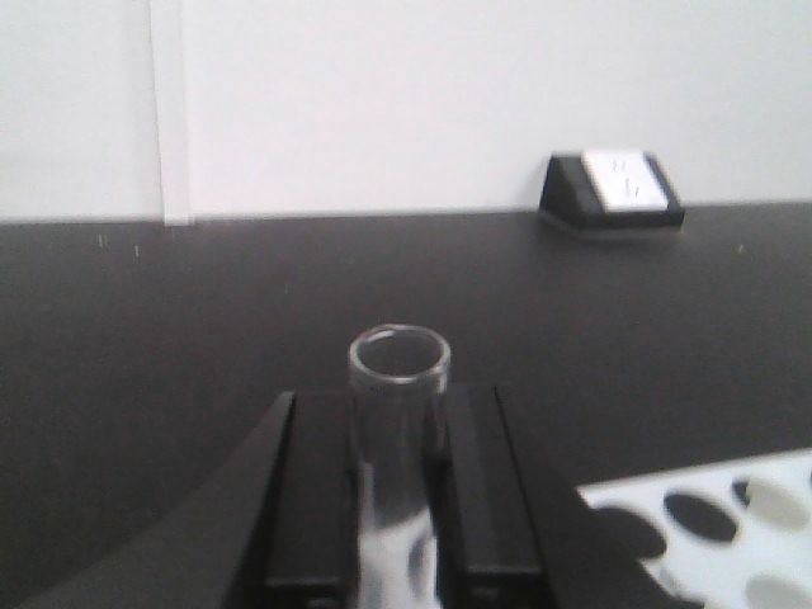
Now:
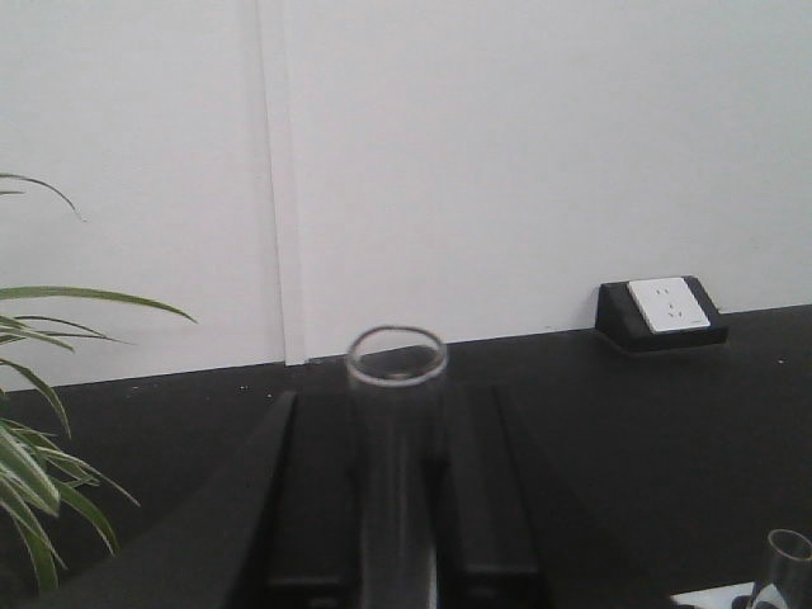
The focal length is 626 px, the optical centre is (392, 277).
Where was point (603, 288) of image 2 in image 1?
[553, 159]
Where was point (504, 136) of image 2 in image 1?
out of view
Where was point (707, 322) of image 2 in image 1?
[665, 205]
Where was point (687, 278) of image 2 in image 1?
[646, 153]
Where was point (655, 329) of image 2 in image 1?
[609, 208]
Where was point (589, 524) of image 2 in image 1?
on the gripper
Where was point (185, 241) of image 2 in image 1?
[17, 36]
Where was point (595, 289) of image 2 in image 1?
[544, 159]
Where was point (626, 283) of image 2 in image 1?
[580, 154]
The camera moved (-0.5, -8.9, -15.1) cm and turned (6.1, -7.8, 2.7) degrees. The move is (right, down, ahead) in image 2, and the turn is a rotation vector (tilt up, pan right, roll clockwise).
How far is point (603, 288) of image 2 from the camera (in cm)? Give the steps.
In image 1: (553, 159)
Lens distortion: small
Corrected for the turn = (553, 159) rotated by (-6.1, 7.8, -2.7) degrees = (640, 214)
Shift in y = 214 - 288 = -74 px
Pixels from centre = 214 - 277 = -63 px
Depth = (focal length * move down - pixels from centre * move ahead) / shift = (626 * (-8.9) - (-63) * (-15.1)) / (-74) = (-5571.4 - 951.3) / (-74) = -6522.7 / (-74) = 88.1 cm
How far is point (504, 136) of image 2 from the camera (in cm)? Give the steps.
In image 1: out of view, so can't triangulate
Depth by eye ≈ 79.1 cm
